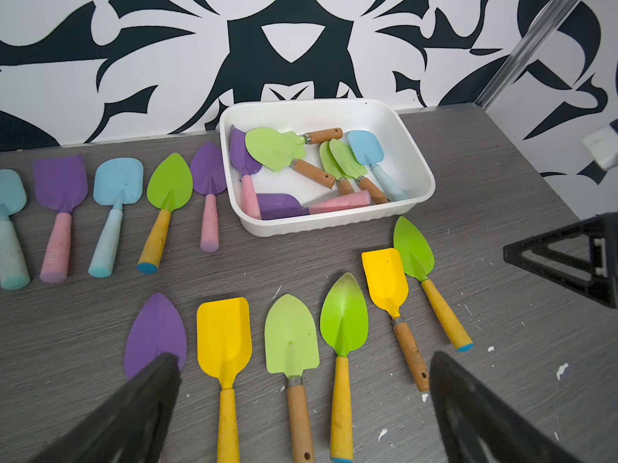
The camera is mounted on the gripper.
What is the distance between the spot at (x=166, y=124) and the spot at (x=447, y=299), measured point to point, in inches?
24 inches
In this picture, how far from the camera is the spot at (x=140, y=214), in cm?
41 centimetres
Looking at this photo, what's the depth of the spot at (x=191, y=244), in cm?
40 centimetres
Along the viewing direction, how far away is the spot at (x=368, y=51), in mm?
541 millimetres
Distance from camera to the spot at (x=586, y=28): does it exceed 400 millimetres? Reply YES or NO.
YES
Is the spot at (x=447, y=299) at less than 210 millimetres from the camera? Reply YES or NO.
NO
